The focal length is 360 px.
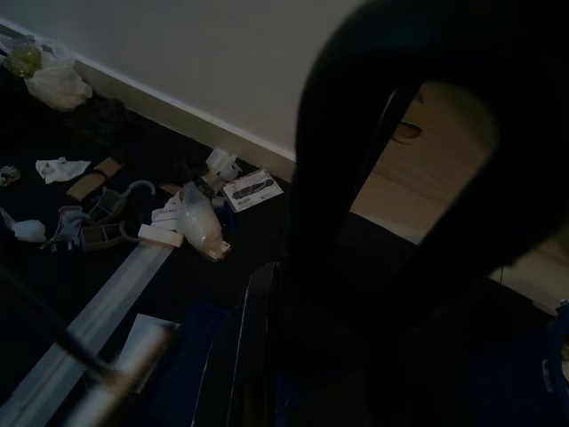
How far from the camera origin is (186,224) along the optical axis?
2.301ft

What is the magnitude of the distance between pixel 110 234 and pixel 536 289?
3.030 ft

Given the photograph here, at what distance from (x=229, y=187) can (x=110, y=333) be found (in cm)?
36.5

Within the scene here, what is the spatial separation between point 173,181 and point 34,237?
0.917 feet

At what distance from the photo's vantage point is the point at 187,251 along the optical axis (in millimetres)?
720

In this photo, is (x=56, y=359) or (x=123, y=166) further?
(x=123, y=166)

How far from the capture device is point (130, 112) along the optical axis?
34.11 inches

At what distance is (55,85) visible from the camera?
0.801 metres

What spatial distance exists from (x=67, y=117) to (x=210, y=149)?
13.17 inches

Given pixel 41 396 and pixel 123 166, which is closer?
pixel 41 396

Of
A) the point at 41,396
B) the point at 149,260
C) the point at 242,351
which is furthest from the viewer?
the point at 149,260

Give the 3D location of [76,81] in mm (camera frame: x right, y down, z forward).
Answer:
(-480, -301, 838)

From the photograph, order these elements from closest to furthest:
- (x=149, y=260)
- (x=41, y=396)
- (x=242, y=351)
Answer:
(x=242, y=351) < (x=41, y=396) < (x=149, y=260)

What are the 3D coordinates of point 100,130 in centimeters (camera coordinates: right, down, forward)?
(-41.1, -18.1, 81.2)

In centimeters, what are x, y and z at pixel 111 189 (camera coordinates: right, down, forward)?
(-36.3, -4.3, 76.3)

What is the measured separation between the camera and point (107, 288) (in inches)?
26.01

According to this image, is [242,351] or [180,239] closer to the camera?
[242,351]

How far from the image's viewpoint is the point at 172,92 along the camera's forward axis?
79.6cm

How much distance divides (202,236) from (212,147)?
0.266m

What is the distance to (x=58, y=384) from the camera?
57.7cm

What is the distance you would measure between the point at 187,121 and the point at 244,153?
0.153 m

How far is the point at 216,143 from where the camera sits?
2.782ft

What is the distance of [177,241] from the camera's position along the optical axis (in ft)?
2.345
